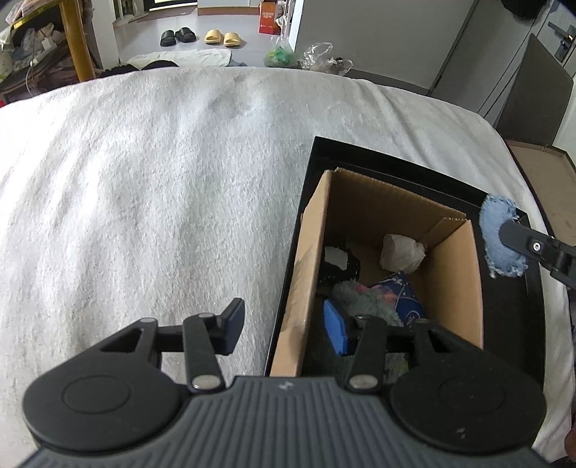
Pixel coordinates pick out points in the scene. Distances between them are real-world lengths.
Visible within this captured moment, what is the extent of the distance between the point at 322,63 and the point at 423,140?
0.970 meters

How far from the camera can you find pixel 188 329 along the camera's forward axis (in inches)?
3.43

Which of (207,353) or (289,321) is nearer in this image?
(207,353)

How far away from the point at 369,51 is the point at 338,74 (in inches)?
10.04

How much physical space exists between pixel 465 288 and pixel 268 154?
0.897 feet

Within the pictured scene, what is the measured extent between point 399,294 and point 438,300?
44mm

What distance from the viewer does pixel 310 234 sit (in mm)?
196

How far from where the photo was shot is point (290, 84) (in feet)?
1.398

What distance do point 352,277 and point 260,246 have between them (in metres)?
0.096

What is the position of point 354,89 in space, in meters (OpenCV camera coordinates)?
(0.133, -0.288, 0.444)

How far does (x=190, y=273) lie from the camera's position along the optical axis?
245mm

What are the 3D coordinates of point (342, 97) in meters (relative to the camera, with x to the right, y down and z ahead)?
(0.104, -0.256, 0.428)

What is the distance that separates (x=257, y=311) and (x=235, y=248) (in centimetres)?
6.7

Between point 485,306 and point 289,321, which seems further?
point 485,306

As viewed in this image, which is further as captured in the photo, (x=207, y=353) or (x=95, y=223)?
(x=95, y=223)

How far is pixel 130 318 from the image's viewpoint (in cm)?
21.5

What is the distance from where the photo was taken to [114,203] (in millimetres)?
273

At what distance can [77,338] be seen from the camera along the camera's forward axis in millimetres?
195

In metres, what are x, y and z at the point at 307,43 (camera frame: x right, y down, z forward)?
(0.113, -0.983, 1.076)

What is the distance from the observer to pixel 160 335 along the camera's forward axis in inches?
3.44

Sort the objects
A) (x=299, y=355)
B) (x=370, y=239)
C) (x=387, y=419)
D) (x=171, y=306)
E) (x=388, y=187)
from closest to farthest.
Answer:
1. (x=387, y=419)
2. (x=299, y=355)
3. (x=388, y=187)
4. (x=171, y=306)
5. (x=370, y=239)

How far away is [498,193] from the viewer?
37.2 centimetres

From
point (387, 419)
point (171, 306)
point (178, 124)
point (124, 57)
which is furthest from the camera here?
point (124, 57)
